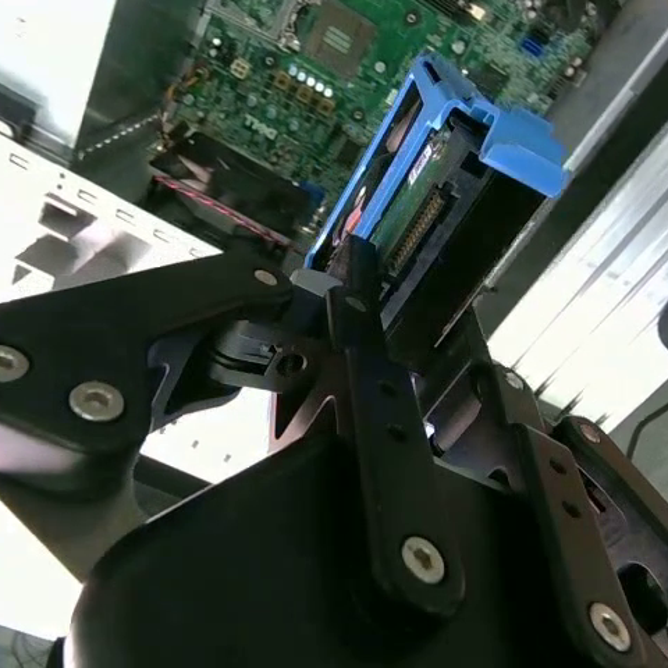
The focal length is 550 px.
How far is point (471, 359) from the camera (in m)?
0.130
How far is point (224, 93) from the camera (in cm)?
41.3
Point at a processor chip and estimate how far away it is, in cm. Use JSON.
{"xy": [340, 38], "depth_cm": 39.0}
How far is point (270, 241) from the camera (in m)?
0.321
